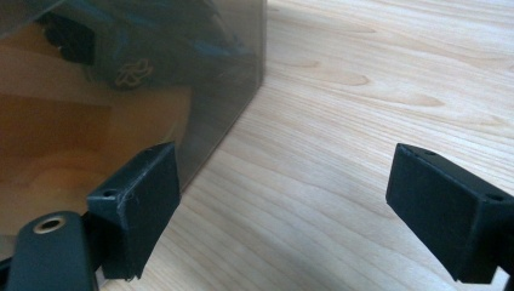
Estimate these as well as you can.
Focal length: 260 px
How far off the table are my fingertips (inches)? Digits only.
1.9
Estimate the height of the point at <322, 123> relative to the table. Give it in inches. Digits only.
0.0
